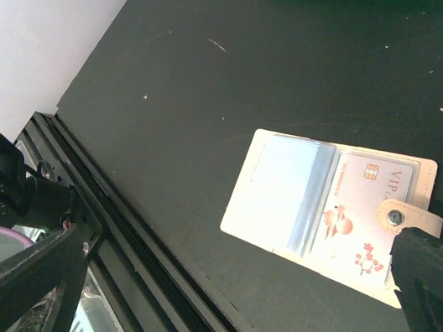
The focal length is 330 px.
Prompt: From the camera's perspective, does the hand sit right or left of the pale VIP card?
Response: left

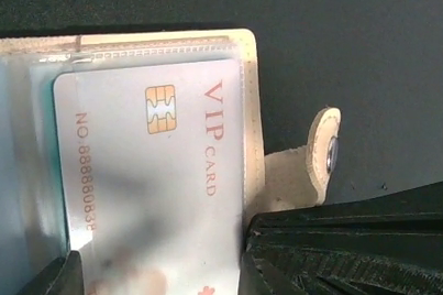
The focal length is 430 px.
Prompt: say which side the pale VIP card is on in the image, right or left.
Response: left

